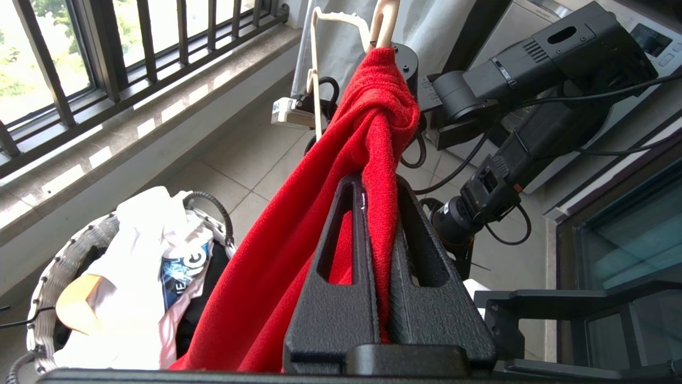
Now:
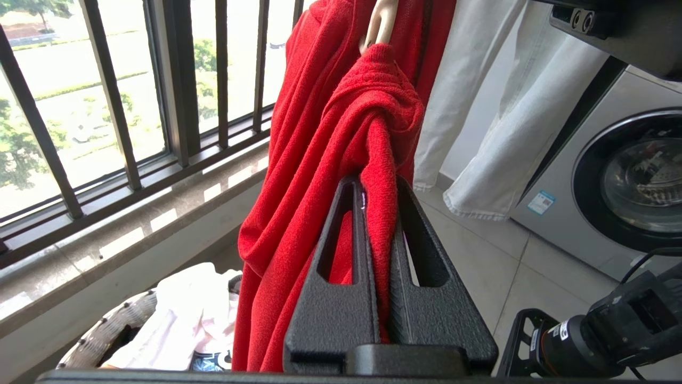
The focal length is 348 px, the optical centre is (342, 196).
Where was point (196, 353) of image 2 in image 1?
[164, 258]
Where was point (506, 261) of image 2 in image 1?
[423, 175]
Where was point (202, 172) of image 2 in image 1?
[134, 107]
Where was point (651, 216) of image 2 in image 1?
hidden
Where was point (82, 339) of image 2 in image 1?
[56, 257]
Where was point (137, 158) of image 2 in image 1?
[66, 93]
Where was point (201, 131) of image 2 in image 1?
[127, 65]
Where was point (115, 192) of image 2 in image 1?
[49, 129]
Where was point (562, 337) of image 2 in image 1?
[445, 211]
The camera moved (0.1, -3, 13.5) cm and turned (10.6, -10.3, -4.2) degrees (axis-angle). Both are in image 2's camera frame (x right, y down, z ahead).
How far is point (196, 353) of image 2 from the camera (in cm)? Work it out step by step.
Match in image 1: (164, 258)
Lens distortion: small
With the camera's turn undone = (164, 258) rotated by (-10.6, 10.3, 4.2) degrees = (225, 309)
Parallax in y = 309 − 353 = -44 px
Pixels from centre = 309 − 196 = 113 px
Depth = (focal length × move down − pixels from centre × move ahead) ÷ parallax = (348 × (-3) − 113 × 13.5) ÷ (-44) = (-1044 − 1525.5) ÷ (-44) = -2569.5 ÷ (-44) = 58.4 cm
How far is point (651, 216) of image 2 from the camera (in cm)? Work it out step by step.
Match in image 1: hidden, so can't triangulate
Estimated depth ≈ 117.1 cm
